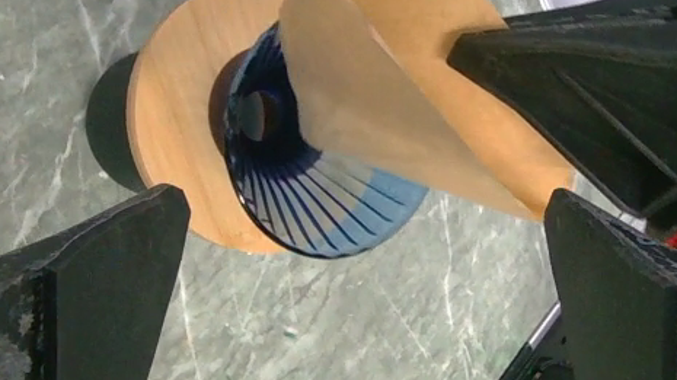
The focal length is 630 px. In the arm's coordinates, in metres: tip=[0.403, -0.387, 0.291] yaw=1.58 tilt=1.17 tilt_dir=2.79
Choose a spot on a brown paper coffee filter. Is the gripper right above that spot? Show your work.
Brown paper coffee filter: pixel (388, 0)
Where the gripper would land: (72, 204)
Gap right in the image ~ 0.025 m
Gap up in the image ~ 0.060 m
Image right, in the arm's axes = (cos(yaw), sin(yaw)) = (cos(1.58), sin(1.58)) = (-0.009, 1.000)
Image up, in the arm's axes = (-sin(yaw), cos(yaw)) = (-1.000, -0.009)
Move = gap right * image right + gap up * image up = 0.025 * (-0.009, 1.000) + 0.060 * (-1.000, -0.009) = (-0.060, 0.024) m
Target = tip + move = (0.403, -0.387) + (-0.060, 0.024) = (0.343, -0.363) m
Length of the move = sqrt((-0.060)**2 + 0.024**2) = 0.065 m
Lined up (within 0.02 m)? 0.065 >= 0.02, so no
